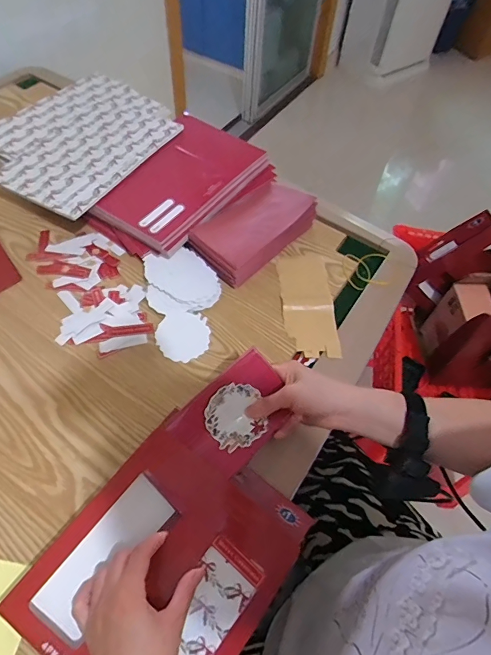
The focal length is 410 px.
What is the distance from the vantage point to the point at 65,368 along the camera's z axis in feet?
1.633

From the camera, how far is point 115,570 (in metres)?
0.346

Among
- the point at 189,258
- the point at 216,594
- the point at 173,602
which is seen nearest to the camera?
the point at 173,602

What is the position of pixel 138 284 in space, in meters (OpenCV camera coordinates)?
(-0.148, -0.060, 0.571)

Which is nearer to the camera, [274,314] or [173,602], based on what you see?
[173,602]

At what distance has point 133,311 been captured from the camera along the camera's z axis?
1.762ft

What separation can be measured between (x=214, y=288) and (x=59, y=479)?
28.9 centimetres

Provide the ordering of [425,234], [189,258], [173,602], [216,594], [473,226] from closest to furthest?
[173,602] < [216,594] < [189,258] < [473,226] < [425,234]

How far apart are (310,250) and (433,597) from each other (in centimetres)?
44.6

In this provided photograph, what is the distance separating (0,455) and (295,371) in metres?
0.326

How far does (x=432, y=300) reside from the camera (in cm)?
78.9

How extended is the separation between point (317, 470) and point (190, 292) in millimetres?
341

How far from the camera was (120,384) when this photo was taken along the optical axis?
0.490 meters

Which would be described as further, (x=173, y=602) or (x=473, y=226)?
(x=473, y=226)

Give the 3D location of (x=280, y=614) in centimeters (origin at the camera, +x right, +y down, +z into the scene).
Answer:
(4.3, 35.0, 50.4)

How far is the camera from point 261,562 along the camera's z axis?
1.262 ft

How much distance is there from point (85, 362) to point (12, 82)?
64.1 centimetres

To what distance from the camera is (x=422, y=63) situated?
1902mm

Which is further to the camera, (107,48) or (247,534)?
(107,48)

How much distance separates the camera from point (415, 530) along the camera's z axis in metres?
0.560

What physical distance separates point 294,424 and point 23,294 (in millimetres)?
389

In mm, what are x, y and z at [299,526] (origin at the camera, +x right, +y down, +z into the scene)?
(54, 200, 417)

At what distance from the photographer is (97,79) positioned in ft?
2.382
